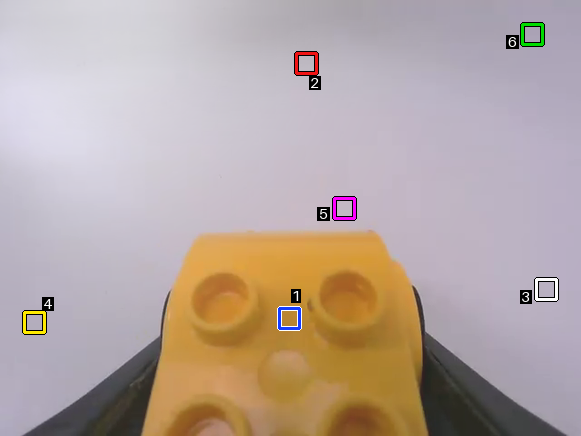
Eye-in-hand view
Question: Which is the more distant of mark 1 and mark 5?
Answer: Mark 5.

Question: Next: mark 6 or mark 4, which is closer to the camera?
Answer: Mark 4.

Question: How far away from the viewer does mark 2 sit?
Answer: 20.7 centimetres.

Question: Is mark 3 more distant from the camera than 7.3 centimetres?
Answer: Yes.

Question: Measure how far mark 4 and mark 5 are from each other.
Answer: 11.3 centimetres.

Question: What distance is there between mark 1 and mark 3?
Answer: 9.1 centimetres.

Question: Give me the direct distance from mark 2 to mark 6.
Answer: 13.7 centimetres.

